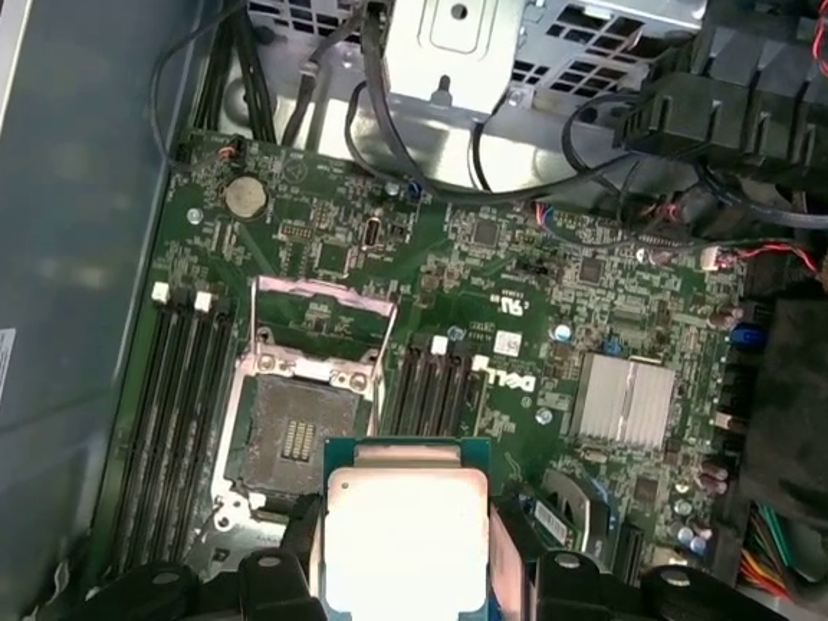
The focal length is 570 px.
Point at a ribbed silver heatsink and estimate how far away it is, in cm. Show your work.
Pixel: (623, 397)
Opposite edges: (578, 393), (669, 411)
Apparent size = sqrt((669 - 578)^2 + (411 - 393)^2) = 93 px
True size: about 4.6 cm
Distance from the camera = focal length * true size / apparent size = 570 * 4.6 / 93 = 28.2 cm
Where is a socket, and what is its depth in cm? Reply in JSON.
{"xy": [301, 427], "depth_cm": 28.5}
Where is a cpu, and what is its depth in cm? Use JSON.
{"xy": [404, 536], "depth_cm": 15.0}
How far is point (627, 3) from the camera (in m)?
0.219
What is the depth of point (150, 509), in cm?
28.0
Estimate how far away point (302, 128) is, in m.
0.306
